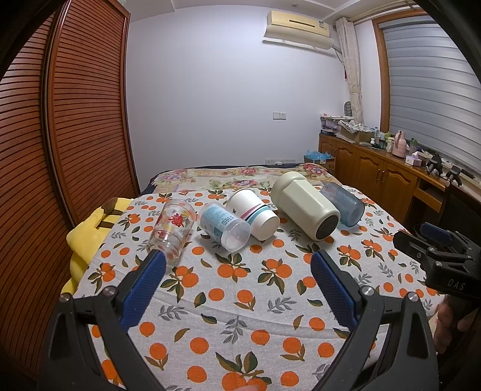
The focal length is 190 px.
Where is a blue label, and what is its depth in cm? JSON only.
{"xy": [224, 226], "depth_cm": 27.5}
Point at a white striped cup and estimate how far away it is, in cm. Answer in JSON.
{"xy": [254, 212], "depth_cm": 30.6}
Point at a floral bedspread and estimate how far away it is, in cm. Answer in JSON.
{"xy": [240, 177], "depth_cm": 134.2}
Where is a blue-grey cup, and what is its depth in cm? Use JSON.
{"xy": [344, 203], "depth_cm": 33.7}
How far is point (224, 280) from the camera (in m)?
0.241
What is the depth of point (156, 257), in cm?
9.5
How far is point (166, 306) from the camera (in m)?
0.194
